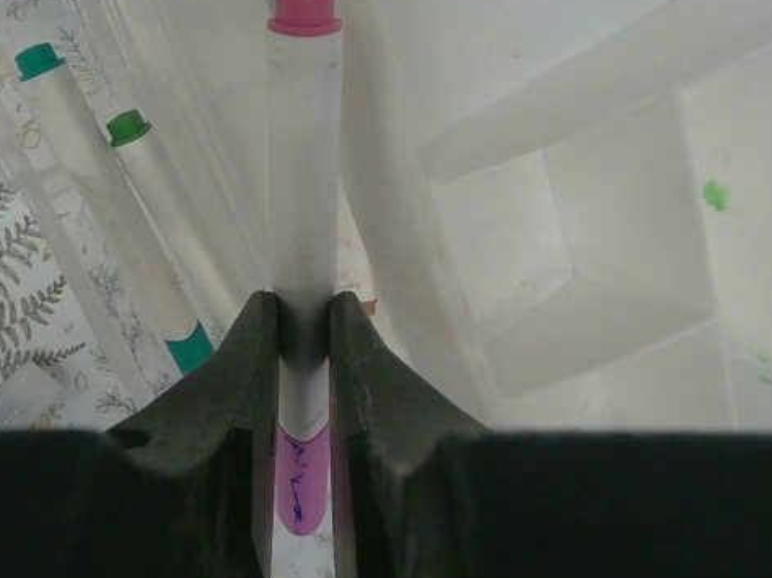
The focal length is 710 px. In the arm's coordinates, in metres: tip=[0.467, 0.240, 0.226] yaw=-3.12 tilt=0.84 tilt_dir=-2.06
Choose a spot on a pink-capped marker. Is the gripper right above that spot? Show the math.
Pink-capped marker: pixel (303, 28)
Going straight down, the gripper lands at: (198, 250)
Gap right in the image ~ -0.011 m, ignoring height (the point only appears right of the landing spot because of the viewpoint)
Gap up in the image ~ 0.054 m
Image right, in the arm's axes = (cos(yaw), sin(yaw)) = (cos(-3.12), sin(-3.12)) = (-1.000, -0.022)
Image up, in the arm's axes = (-sin(yaw), cos(yaw)) = (0.022, -1.000)
Move = gap right * image right + gap up * image up = -0.011 * (-1.000, -0.022) + 0.054 * (0.022, -1.000) = (0.012, -0.054) m
New position = tip + move = (0.467, 0.240) + (0.012, -0.054) = (0.479, 0.186) m
Length of the move = sqrt(0.012**2 + (-0.054)**2) = 0.055 m
Lined up (within 0.02 m)? 0.055 >= 0.02, so no
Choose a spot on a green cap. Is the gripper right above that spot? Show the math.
Green cap: pixel (126, 129)
Going straight down, the gripper lands at: (198, 250)
Gap right in the image ~ -0.018 m
Gap up in the image ~ 0.035 m
Image right, in the arm's axes = (cos(yaw), sin(yaw)) = (cos(-3.12), sin(-3.12)) = (-1.000, -0.022)
Image up, in the arm's axes = (-sin(yaw), cos(yaw)) = (0.022, -1.000)
Move = gap right * image right + gap up * image up = -0.018 * (-1.000, -0.022) + 0.035 * (0.022, -1.000) = (0.019, -0.035) m
New position = tip + move = (0.467, 0.240) + (0.019, -0.035) = (0.486, 0.205) m
Length of the move = sqrt(0.019**2 + (-0.035)**2) = 0.040 m
Lined up (within 0.02 m)? 0.040 >= 0.02, so no
